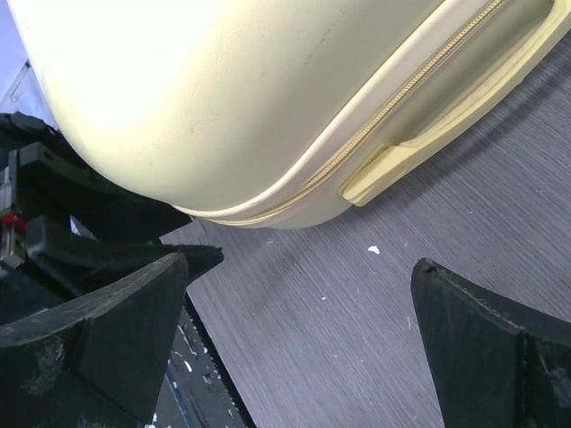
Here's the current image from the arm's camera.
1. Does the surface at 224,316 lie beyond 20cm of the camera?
yes
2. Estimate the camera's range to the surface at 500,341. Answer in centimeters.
8.0
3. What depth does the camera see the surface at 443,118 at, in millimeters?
232
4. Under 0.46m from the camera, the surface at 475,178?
yes
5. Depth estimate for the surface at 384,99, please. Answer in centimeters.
19.9
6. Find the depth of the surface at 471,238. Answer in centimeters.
28.5
